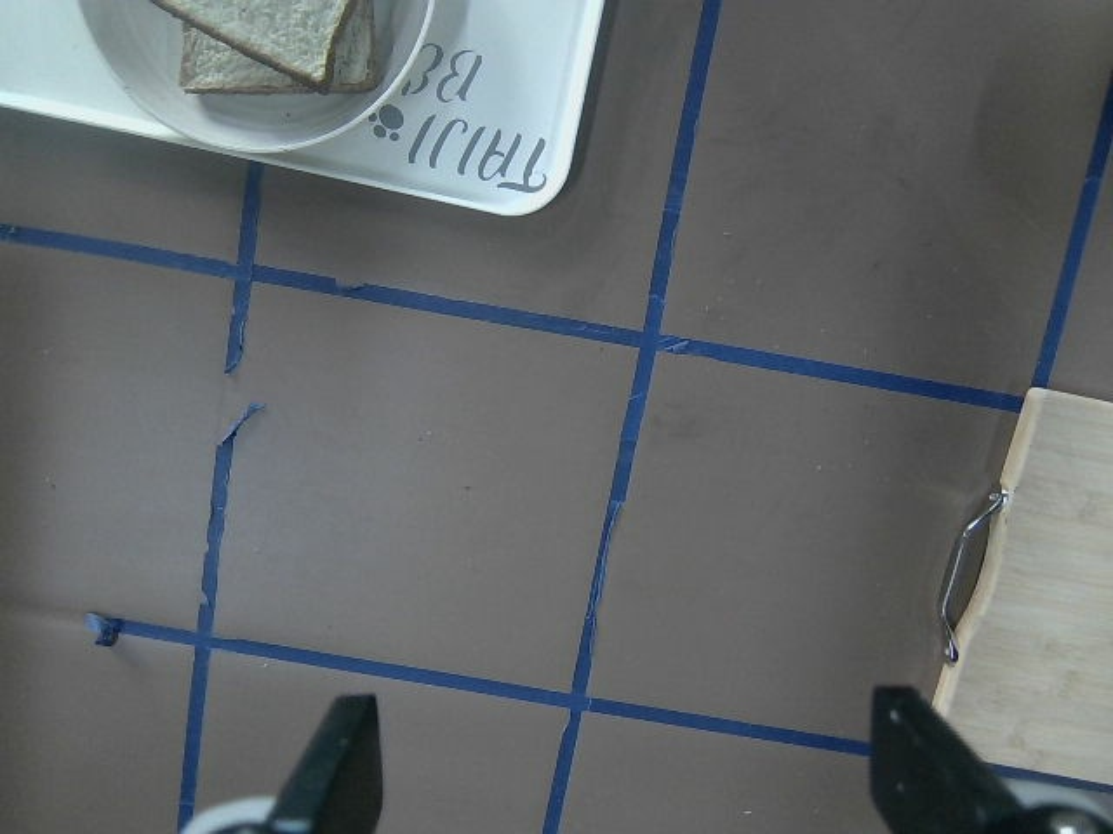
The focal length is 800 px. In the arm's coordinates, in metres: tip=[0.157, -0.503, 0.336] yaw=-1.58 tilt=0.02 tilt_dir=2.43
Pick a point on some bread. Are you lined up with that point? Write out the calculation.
Bread: at (214, 68)
Spot straight below the gripper: (590, 450)
Error right in the picture ~ -0.205 m
Error up in the picture ~ 0.220 m
Picture right, in the arm's axes = (cos(yaw), sin(yaw)) = (cos(-1.58), sin(-1.58)) = (-0.009, -1.000)
Picture up, in the arm's axes = (-sin(yaw), cos(yaw)) = (1.000, -0.009)
Move = error right * picture right + error up * picture up = -0.205 * (-0.009, -1.000) + 0.220 * (1.000, -0.009) = (0.222, 0.203) m
Target = tip + move = (0.157, -0.503) + (0.222, 0.203) = (0.379, -0.300) m
Length of the move = sqrt(0.222**2 + 0.203**2) = 0.301 m
Lined up (within 0.02 m)? 0.301 >= 0.02, so no
